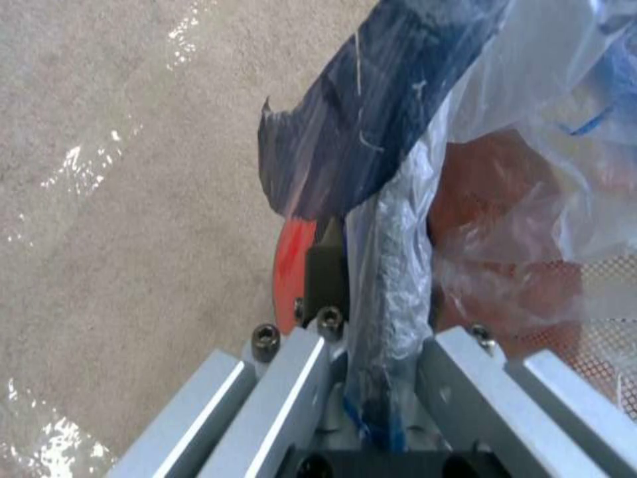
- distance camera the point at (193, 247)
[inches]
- 15.0 in
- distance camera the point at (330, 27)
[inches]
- 20.2 in
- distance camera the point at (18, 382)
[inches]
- 12.0 in
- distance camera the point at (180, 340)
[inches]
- 14.1 in
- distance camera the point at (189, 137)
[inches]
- 15.9 in
